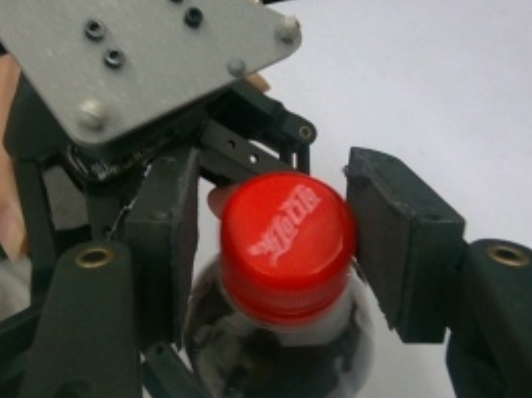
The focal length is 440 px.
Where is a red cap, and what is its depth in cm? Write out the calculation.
Pixel: (286, 241)
Edge pixels: (287, 174), (287, 323)
Apparent size = 323 - 174 = 149 px
Physical size ≈ 3.5 cm
Distance = focal length · physical size / apparent size = 440 · 3.5 / 149 = 10.3 cm
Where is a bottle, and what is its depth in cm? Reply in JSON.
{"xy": [278, 329], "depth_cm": 10.9}
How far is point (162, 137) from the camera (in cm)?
14.6
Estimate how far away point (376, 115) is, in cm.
39.7
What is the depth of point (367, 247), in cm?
9.9
